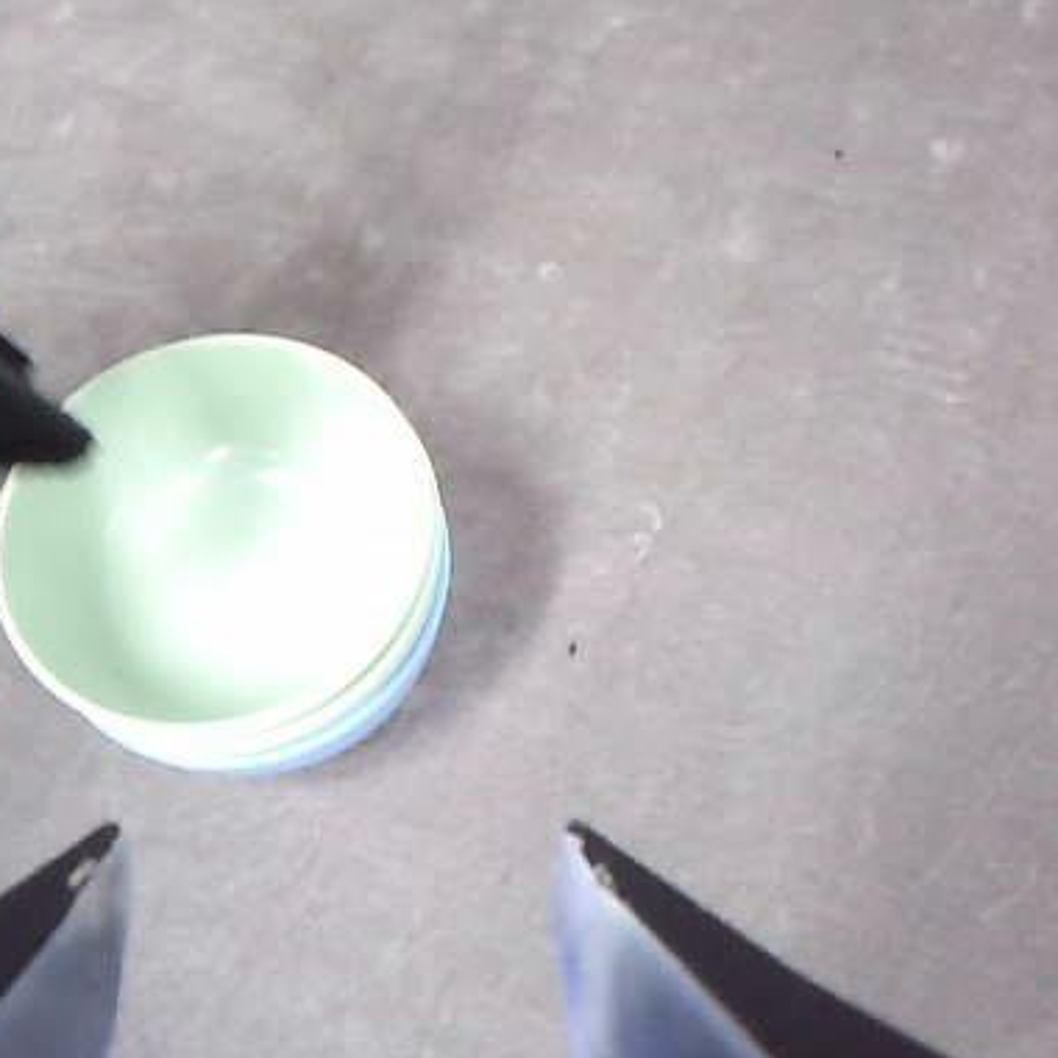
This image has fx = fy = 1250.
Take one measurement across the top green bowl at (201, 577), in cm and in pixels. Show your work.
Physical span ≈ 13.5 cm
Edges: (5, 494), (427, 570)
Apparent span = √((427 − 5)² + (570 − 494)²) = 429 px
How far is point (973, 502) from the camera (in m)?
0.42
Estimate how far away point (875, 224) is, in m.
0.48
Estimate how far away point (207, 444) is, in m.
0.45
